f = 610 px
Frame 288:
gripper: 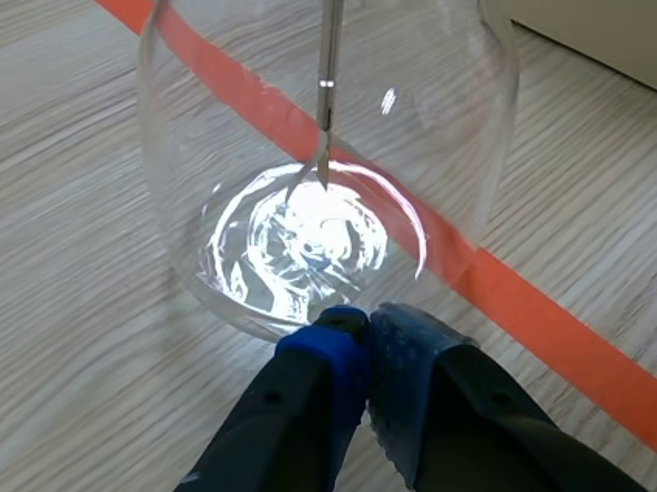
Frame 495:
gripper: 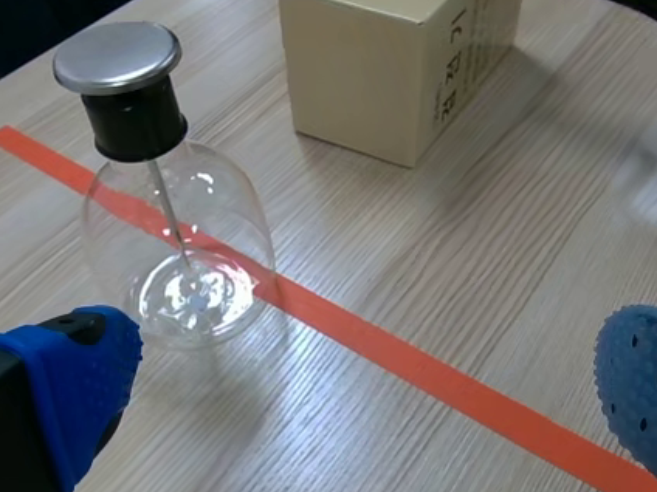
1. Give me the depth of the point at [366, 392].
~30.4 cm
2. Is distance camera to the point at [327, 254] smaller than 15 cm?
no
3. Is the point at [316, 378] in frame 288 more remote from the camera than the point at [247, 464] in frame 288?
yes
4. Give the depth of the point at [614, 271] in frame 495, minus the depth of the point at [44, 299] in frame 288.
16.4 cm
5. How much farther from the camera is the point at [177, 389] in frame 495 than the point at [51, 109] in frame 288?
7.7 cm
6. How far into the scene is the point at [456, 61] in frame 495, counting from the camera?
~40.7 cm
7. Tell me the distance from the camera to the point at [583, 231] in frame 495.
~36.8 cm
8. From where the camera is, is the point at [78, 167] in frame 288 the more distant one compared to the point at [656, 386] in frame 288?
yes
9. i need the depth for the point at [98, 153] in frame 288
~22.2 cm
